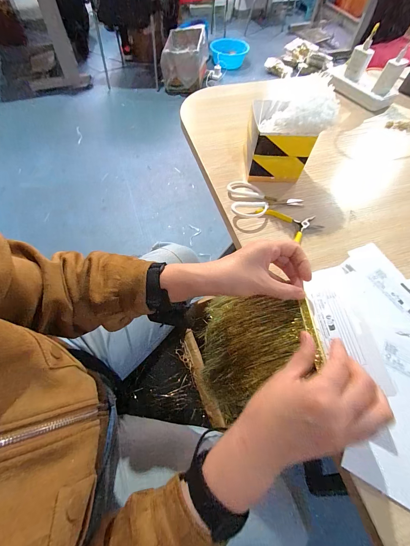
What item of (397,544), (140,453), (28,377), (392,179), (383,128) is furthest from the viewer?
(383,128)

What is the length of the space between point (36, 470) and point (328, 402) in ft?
0.812

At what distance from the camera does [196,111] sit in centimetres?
59.4

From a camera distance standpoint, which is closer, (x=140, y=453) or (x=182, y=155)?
(x=140, y=453)

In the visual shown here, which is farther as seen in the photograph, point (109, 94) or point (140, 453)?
point (109, 94)

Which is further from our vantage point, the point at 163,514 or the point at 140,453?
the point at 140,453

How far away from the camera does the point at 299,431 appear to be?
8.25 inches

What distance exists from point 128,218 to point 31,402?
4.511 ft

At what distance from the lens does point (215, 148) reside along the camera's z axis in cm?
53.6

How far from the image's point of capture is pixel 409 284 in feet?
1.264

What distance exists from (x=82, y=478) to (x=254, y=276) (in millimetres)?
259

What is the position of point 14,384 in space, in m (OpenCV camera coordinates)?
(-0.165, 0.097, 0.204)

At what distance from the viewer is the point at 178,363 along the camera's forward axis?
57.0 centimetres

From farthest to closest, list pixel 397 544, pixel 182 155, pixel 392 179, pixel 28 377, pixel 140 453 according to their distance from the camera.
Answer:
pixel 182 155
pixel 392 179
pixel 140 453
pixel 397 544
pixel 28 377

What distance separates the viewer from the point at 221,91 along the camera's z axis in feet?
2.123

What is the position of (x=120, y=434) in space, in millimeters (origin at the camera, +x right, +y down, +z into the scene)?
(-153, 292, 432)

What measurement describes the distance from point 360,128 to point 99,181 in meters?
1.470

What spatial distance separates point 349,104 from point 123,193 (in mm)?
1287

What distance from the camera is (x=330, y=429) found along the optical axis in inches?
8.02

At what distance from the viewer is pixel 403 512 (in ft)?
0.831

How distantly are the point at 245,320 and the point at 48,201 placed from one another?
1.688 m

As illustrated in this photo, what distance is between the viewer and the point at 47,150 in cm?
173.6

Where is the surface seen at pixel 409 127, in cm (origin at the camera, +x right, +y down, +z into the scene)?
(51.7, -36.9, 62.0)
